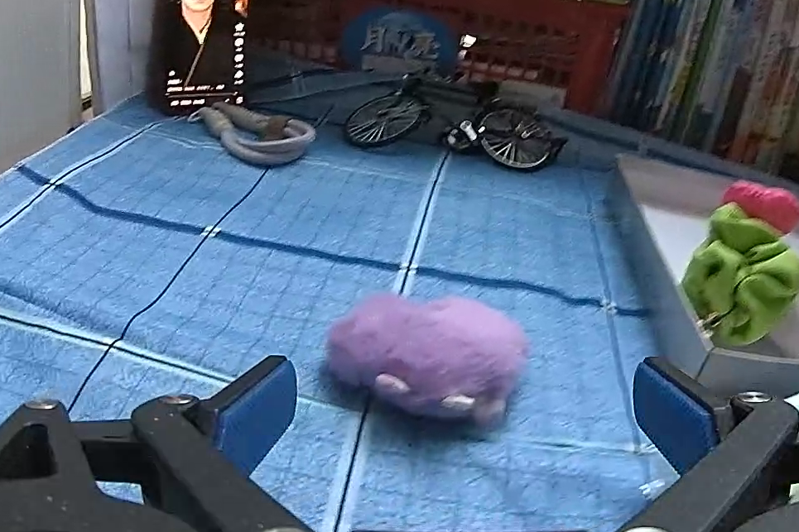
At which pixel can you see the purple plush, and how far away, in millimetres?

(427, 356), 219 mm

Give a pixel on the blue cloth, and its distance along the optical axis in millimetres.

(100, 273), 263 mm

